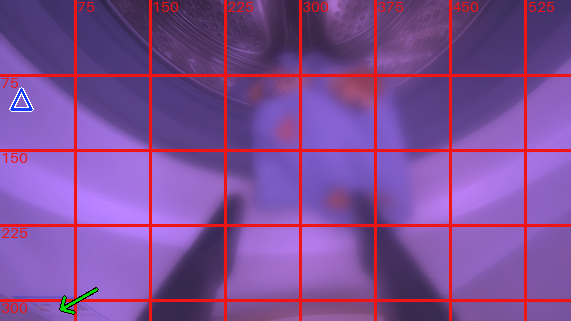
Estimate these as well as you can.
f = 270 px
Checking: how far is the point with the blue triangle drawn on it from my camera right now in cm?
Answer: ~13.2 centimetres
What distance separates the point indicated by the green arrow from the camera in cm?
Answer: ~29.3 centimetres
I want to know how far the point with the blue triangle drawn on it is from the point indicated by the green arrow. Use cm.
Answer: ~27.2 centimetres
